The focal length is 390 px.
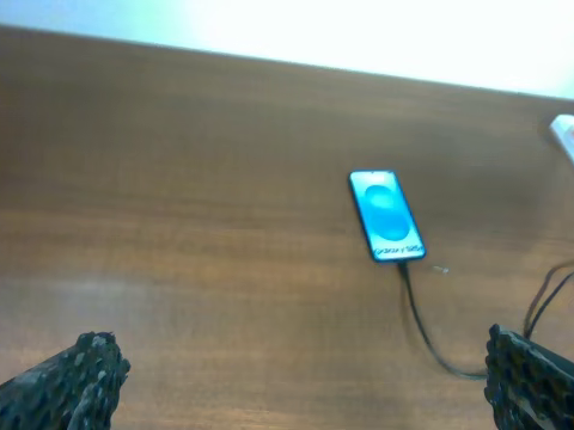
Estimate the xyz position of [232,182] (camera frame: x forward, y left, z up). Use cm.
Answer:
(56.1, 7.7, 4.7)

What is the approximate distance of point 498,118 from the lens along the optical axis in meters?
0.737

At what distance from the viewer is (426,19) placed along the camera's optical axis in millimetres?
705

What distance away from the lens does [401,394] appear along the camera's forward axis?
40.4 centimetres

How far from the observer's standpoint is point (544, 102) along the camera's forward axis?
79.5cm

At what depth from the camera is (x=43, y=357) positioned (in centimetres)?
39.2

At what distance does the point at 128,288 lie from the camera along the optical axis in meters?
0.446

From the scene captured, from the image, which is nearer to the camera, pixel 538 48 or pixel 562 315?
pixel 562 315

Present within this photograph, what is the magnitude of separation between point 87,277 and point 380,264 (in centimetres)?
35.0

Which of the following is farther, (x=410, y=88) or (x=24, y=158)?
(x=410, y=88)

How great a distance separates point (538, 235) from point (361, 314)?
1.058ft

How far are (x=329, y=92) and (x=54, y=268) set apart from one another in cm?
52.3

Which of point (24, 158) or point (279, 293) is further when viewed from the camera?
point (24, 158)

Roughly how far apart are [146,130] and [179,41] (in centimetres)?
25.3

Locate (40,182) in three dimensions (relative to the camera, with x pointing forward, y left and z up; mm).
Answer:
(523, 322, 43)

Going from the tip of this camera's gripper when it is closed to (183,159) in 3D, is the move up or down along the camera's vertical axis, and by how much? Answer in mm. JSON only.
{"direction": "up", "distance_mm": 115}

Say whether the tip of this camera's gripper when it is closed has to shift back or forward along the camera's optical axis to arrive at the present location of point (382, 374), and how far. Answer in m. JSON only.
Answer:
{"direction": "forward", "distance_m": 0.319}

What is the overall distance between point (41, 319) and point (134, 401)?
0.136m

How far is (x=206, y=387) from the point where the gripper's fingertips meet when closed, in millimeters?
337

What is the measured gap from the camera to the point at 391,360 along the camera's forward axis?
1.396 ft

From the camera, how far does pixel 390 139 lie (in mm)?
660

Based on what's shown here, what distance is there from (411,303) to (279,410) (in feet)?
0.658

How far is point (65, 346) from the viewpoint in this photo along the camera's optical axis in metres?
0.400

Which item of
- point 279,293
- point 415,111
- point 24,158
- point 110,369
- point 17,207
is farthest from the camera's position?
point 415,111

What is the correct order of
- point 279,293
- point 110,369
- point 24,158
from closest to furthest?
point 110,369 < point 279,293 < point 24,158

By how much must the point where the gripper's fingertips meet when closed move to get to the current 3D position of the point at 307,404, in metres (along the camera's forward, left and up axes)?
(0.295, -0.017, -0.157)

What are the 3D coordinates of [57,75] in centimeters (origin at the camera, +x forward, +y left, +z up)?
(66.3, 38.0, 23.2)
